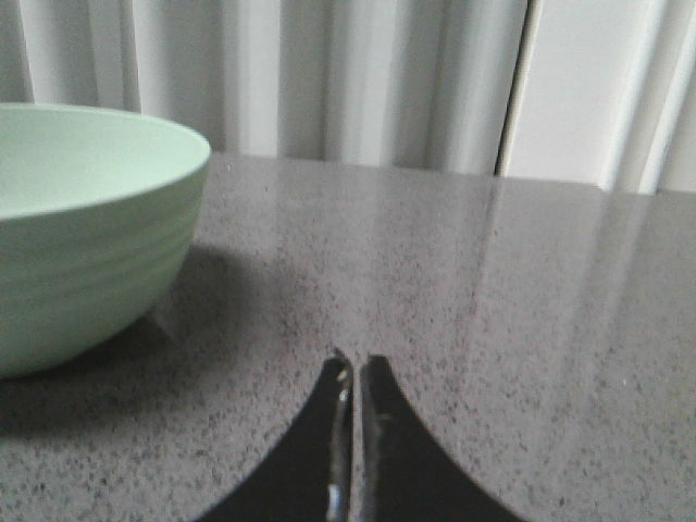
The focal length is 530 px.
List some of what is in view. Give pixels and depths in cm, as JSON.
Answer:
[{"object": "green bowl", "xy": [76, 227], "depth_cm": 18.8}]

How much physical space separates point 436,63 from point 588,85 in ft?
0.565

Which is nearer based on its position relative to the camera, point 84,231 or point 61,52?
point 84,231

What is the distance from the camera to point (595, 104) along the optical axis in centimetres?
60.9

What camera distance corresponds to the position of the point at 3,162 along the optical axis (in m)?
0.327

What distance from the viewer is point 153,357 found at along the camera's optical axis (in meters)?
0.268

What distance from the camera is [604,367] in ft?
0.961

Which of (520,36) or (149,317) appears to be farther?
(520,36)

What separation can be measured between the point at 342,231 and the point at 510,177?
0.967 feet

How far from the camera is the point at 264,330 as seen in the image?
0.299 meters

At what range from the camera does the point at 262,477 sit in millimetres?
72

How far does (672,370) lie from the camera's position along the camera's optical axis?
29.5 cm

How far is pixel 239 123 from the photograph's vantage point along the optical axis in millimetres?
671

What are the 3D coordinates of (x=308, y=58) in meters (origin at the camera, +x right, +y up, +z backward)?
(-0.052, 0.226, -0.630)

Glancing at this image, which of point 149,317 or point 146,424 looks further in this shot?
point 149,317

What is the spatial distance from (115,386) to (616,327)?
286 millimetres

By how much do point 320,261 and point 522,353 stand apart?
15.7 centimetres

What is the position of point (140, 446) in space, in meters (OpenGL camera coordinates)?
(-0.084, -0.078, -0.214)
